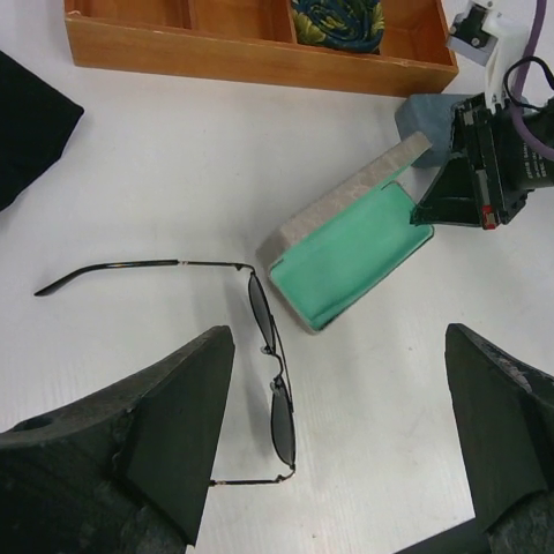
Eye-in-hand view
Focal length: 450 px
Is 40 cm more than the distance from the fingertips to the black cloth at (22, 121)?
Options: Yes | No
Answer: Yes
